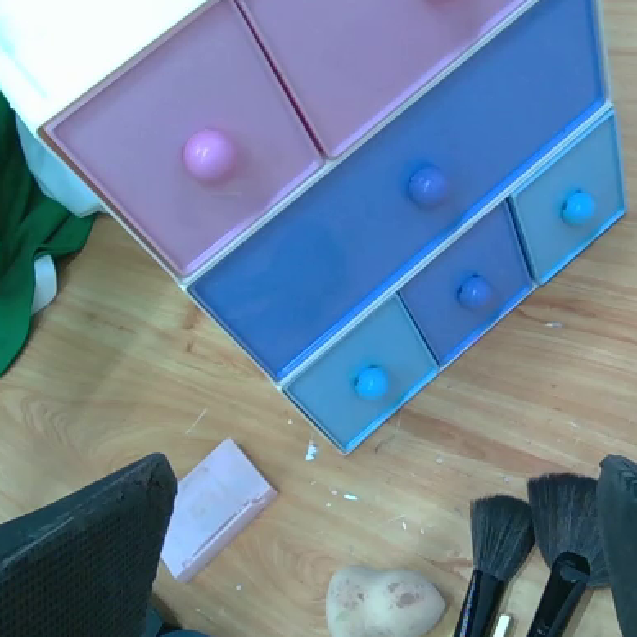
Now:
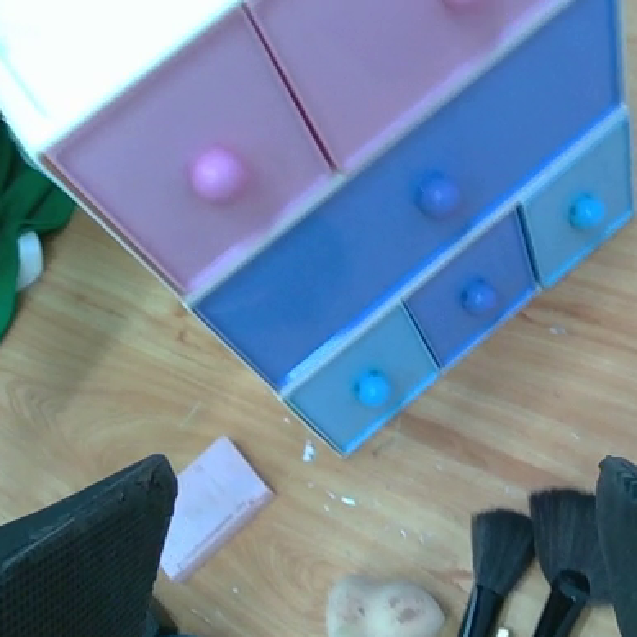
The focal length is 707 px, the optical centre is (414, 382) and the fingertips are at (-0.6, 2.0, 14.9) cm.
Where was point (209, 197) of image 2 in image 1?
[202, 177]
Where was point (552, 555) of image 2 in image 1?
[551, 540]
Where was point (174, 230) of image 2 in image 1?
[169, 210]
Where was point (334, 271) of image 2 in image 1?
[328, 258]
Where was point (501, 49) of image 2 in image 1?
[483, 41]
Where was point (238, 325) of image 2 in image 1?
[234, 309]
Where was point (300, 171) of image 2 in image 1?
[291, 156]
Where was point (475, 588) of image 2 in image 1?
[475, 574]
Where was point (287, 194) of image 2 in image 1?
[279, 178]
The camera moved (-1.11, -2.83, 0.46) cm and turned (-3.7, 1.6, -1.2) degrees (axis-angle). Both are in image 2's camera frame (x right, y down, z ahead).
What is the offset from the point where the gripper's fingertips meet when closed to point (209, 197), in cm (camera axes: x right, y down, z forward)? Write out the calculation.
In image 1: (202, 177)
Lens distortion: small
Without the rotation = (202, 177) rotated by (3.7, -1.6, 1.2) degrees = (180, 120)
Parallax in y = 120 − 197 = -77 px
Pixels from centre = 120 − 382 = -262 px
Depth = (focal length × move down − pixels from centre × move ahead) ÷ parallax = (707 × (-2.83) − (-262) × 0.46) ÷ (-77) = (-2000.81 − (-120.52)) ÷ (-77) = -1880.29 ÷ (-77) = 24.4 cm
Right of the camera = (x − centre x) × depth ÷ focal length = (209 − 414) × 24.4 ÷ 707 = -7.1 cm
Down from the camera = (y − centre y) × depth ÷ focal length = (197 − 382) × 24.4 ÷ 707 = -6.4 cm
Offset = (right, down, depth) − fingertips = (-7.1, -6.4, 24.4) − (-0.6, 2.0, 14.9) = (-6.5, -8.4, 9.5) cm
Between the fingers? no
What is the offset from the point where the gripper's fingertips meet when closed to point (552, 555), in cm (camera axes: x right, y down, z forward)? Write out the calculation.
In image 1: (551, 540)
Lens distortion: small
Without the rotation = (551, 540) rotated by (3.7, -1.6, 1.2) degrees = (526, 495)
Parallax in y = 495 − 555 = -60 px
Pixels from centre = 495 − 382 = 113 px
Depth = (focal length × move down − pixels from centre × move ahead) ÷ parallax = (707 × (-2.83) − 113 × 0.46) ÷ (-60) = (-2000.81 − 51.98) ÷ (-60) = -2052.79 ÷ (-60) = 34.2 cm
Right of the camera = (x − centre x) × depth ÷ focal length = (552 − 414) × 34.2 ÷ 707 = 6.7 cm
Down from the camera = (y − centre y) × depth ÷ focal length = (555 − 382) × 34.2 ÷ 707 = 8.4 cm
Offset = (right, down, depth) − fingertips = (6.7, 8.4, 34.2) − (-0.6, 2.0, 14.9) = (7.3, 6.4, 19.3) cm
Between the fingers? no
